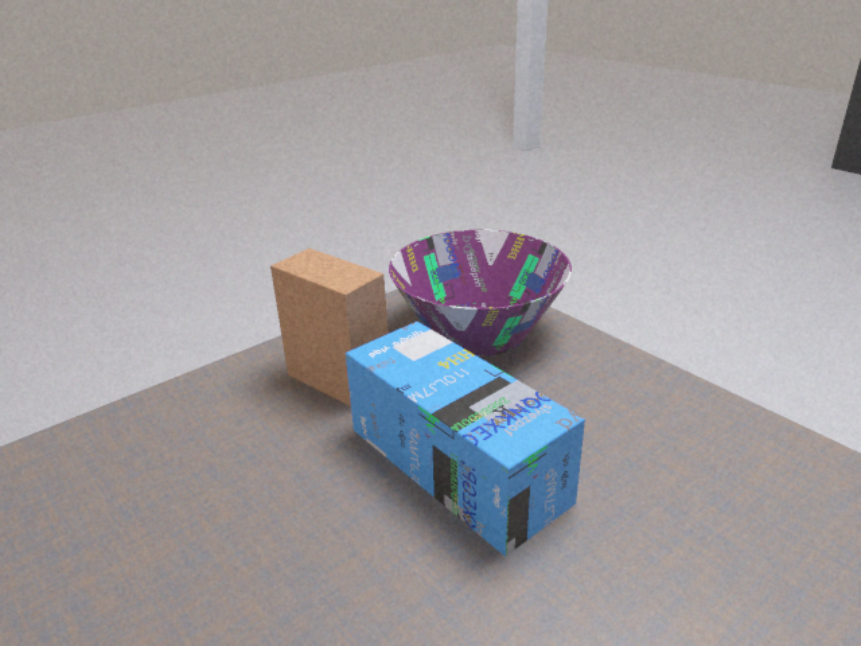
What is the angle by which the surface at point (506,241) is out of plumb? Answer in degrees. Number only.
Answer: 26
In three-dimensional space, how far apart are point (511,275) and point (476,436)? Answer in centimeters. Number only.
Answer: 34.1
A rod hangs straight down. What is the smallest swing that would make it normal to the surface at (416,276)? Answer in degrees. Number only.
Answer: 61
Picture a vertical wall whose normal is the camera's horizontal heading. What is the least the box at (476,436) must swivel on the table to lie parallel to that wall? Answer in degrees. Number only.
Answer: 50
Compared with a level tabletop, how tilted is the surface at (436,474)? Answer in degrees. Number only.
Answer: 90
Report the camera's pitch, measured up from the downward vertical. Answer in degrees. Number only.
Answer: 60
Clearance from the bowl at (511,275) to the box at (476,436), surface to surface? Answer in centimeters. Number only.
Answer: 3.8
